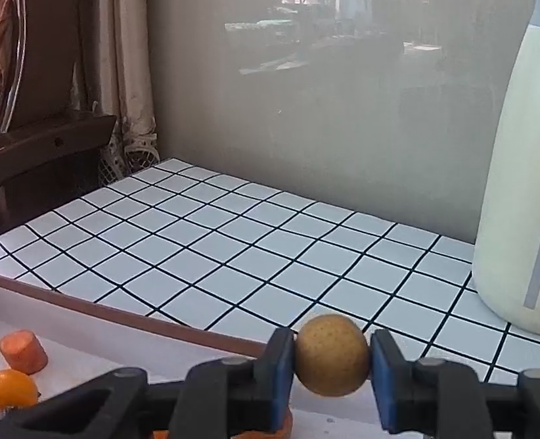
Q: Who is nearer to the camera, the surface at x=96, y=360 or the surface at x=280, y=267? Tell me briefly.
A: The nearer one is the surface at x=96, y=360.
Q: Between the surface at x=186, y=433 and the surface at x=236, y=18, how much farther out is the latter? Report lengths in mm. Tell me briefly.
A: Something like 490 mm.
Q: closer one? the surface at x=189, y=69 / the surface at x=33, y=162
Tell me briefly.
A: Looks like the surface at x=33, y=162.
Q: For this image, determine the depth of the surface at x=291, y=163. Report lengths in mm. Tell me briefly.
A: Maybe 584 mm.
